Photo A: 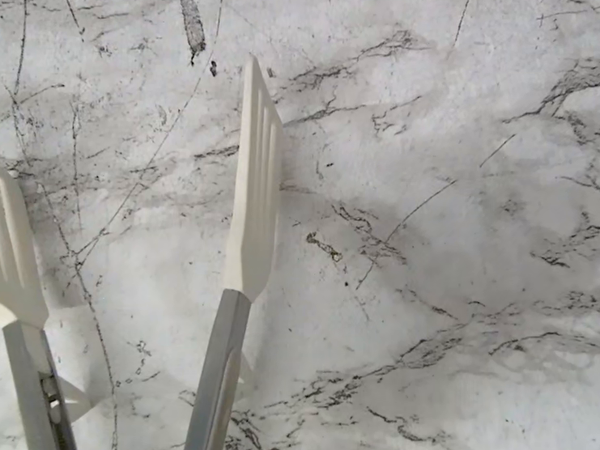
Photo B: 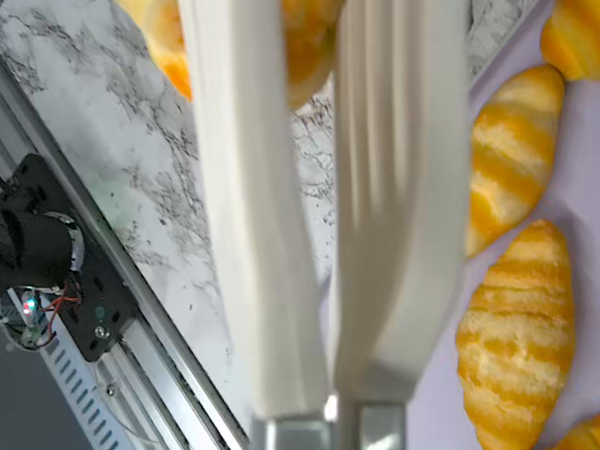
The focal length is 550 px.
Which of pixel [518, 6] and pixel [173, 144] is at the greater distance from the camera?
pixel [173, 144]
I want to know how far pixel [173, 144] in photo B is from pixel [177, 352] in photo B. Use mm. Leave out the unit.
169
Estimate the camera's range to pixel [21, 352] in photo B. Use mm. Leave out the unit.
541
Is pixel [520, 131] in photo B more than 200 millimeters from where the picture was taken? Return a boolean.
true
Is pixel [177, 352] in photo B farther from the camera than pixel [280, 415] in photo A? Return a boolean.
true
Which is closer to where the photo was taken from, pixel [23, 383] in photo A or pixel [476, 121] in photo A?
pixel [23, 383] in photo A
